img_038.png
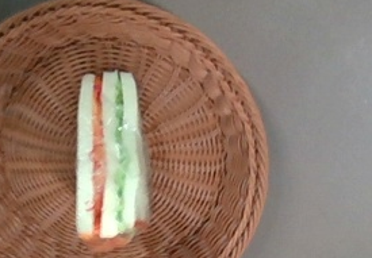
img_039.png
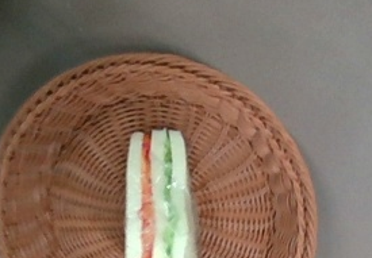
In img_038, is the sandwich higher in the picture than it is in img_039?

Yes.

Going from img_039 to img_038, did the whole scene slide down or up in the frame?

Up.

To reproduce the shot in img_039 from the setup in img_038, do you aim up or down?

Up.

